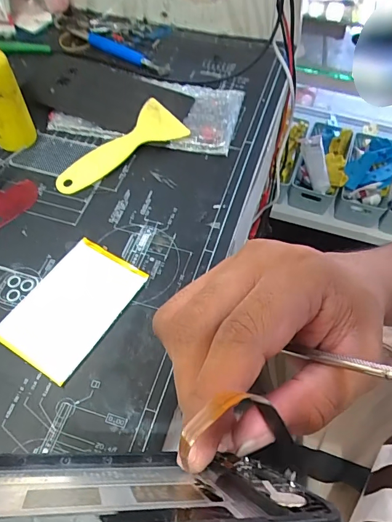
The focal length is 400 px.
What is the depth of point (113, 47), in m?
0.412
